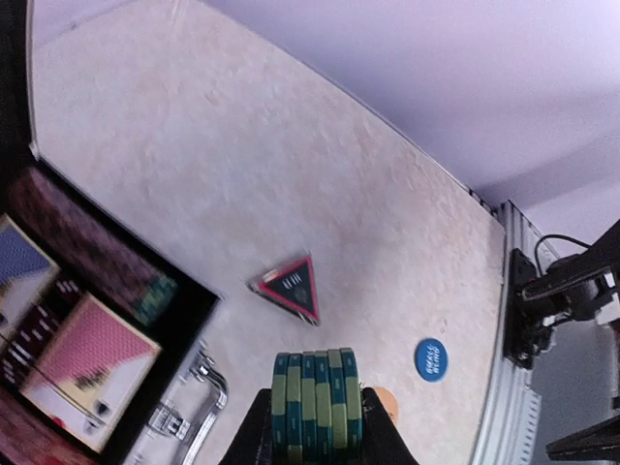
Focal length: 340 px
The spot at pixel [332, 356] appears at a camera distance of 9 cm.
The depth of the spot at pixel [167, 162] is 31 cm.
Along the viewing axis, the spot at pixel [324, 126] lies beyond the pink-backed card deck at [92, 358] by 24 cm.
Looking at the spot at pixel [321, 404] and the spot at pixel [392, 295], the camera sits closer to the spot at pixel [321, 404].
